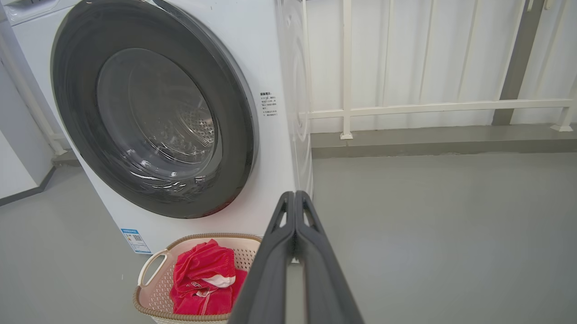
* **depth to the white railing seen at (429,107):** 115.9 cm
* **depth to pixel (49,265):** 75.7 cm
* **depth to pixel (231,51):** 40.0 cm
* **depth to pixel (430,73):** 113.5 cm
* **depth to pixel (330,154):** 121.6 cm
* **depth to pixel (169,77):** 47.0 cm
